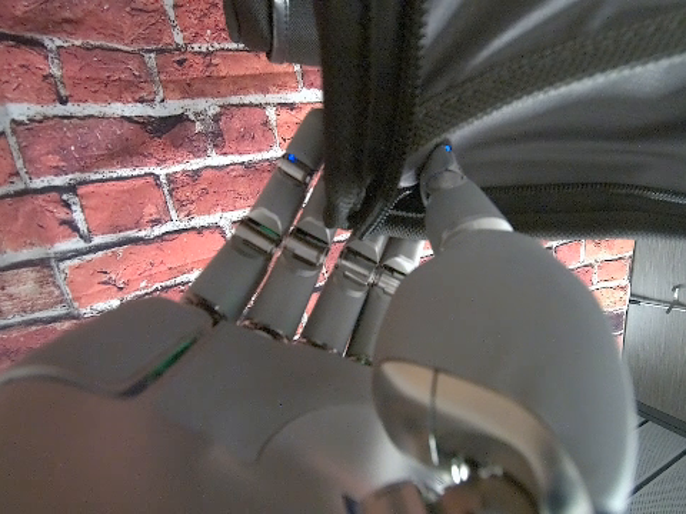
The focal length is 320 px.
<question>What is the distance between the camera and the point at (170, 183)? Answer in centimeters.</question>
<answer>43.0 centimeters</answer>
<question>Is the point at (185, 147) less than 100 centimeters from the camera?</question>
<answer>yes</answer>
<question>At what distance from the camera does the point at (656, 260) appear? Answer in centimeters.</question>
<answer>159.9 centimeters</answer>
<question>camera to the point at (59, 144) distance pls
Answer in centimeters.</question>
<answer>37.4 centimeters</answer>
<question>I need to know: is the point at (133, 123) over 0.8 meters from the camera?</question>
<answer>no</answer>
